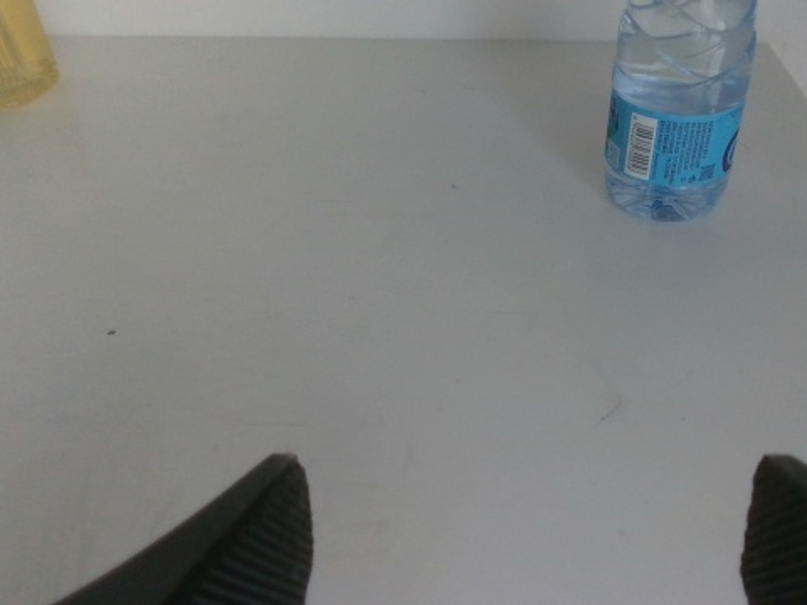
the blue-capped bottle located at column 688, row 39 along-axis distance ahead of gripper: 258 mm
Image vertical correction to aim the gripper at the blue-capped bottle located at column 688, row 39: up
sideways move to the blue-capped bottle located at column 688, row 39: right: 79 mm
